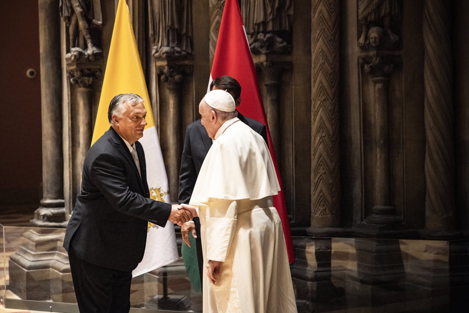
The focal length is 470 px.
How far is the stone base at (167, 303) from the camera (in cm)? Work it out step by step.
Opposite edges: (145, 302), (190, 305)
Actual size ≈ 32.2 cm
Apparent size = √((190 − 145)² + (305 − 302)²) = 45 px
Depth = focal length × actual size ÷ apparent size = 470 × 32.2 ÷ 45 = 336.3 cm
